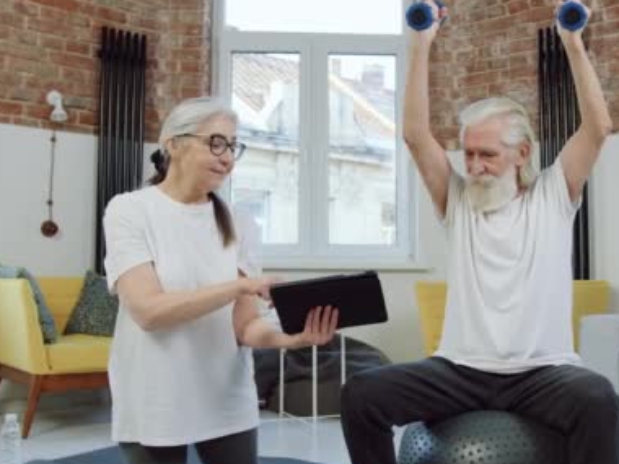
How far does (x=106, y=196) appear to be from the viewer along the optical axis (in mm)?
4728

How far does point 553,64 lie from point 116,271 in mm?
3743

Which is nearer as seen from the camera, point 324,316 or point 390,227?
point 324,316

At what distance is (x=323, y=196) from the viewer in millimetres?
5092

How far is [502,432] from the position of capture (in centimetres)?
159

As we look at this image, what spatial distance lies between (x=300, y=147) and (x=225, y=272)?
3.65 m

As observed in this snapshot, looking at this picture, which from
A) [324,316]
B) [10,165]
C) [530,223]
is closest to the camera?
[324,316]

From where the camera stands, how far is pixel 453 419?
1.70 meters

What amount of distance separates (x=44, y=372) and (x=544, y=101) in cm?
306

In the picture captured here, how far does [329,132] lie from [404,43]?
2.48 feet

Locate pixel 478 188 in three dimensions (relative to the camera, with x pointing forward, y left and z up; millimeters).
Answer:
(1935, -412, 108)

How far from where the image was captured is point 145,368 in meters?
1.41

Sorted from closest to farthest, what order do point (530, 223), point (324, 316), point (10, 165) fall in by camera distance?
point (324, 316)
point (530, 223)
point (10, 165)

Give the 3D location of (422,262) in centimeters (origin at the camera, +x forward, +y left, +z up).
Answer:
(490, -70, -19)

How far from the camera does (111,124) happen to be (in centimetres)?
476

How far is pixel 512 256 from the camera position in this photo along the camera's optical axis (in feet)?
6.00

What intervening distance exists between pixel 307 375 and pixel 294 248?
1.06 metres

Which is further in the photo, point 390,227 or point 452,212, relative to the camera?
point 390,227

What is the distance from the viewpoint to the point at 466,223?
1929 mm

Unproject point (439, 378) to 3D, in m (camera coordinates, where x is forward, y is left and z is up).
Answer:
(1.77, -0.29, -0.33)

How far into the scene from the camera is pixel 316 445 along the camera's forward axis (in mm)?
3553

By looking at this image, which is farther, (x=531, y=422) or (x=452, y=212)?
(x=452, y=212)

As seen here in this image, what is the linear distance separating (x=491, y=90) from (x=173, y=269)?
3758mm
